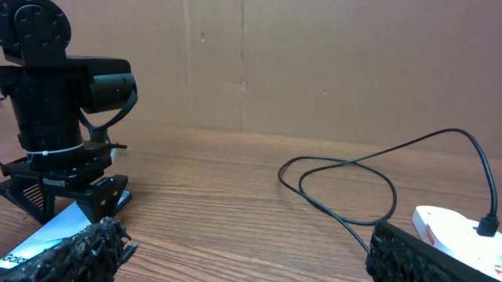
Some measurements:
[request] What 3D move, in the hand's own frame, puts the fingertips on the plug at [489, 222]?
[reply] right by 10.5in, down by 5.1in, forward by 5.8in
